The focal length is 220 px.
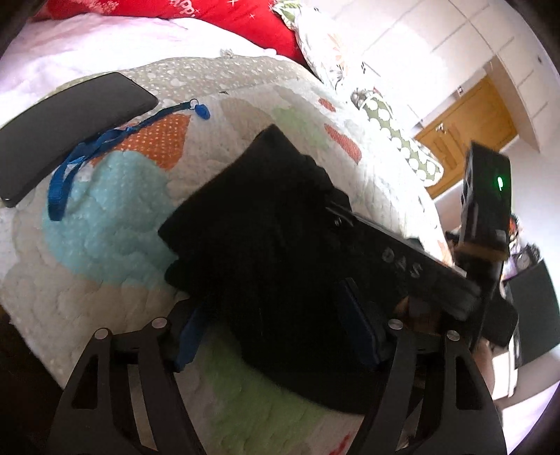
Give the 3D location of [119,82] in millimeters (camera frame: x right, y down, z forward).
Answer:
(-152, -141, 128)

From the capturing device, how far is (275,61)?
0.399 meters

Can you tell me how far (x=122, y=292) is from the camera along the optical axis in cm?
8.1

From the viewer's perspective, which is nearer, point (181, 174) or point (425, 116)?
point (181, 174)

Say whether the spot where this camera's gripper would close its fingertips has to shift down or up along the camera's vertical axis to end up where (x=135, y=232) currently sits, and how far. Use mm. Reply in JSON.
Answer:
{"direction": "up", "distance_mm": 33}

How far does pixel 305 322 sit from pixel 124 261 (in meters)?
0.101

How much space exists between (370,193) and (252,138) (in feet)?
0.635

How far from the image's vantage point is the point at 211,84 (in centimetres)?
21.6

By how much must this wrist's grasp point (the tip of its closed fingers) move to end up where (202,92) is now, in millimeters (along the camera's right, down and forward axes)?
(-83, -188, 66)

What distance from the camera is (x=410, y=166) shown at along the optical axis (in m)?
0.639

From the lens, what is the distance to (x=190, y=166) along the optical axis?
0.461 ft

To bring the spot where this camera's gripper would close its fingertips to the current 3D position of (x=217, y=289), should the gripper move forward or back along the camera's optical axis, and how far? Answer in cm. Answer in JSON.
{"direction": "back", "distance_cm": 2.8}

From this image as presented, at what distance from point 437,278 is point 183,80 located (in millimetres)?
291

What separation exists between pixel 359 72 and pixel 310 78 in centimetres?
32.7

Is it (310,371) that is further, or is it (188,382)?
(310,371)

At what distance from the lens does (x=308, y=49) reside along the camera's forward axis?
478 millimetres

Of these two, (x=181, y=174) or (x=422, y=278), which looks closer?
(x=422, y=278)

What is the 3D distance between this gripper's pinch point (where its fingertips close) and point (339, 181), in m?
0.172

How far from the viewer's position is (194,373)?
0.083m

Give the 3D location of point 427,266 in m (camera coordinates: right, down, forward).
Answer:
(0.074, 0.018, 0.087)

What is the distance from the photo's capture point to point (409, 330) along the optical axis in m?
0.068

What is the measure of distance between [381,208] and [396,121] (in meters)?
0.514

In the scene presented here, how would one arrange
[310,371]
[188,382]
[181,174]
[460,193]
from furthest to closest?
1. [460,193]
2. [181,174]
3. [310,371]
4. [188,382]

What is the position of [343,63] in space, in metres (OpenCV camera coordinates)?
(0.213, -0.534, 0.524)

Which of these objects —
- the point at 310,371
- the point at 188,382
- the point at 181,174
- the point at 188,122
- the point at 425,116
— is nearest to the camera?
the point at 188,382

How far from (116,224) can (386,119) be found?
2.458 ft

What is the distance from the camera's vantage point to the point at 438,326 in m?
0.085
